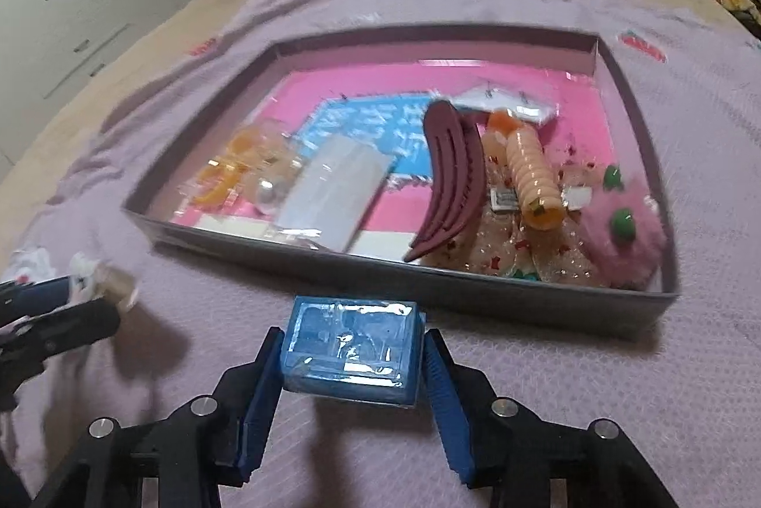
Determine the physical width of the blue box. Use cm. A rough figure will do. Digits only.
4
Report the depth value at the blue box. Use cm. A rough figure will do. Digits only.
10
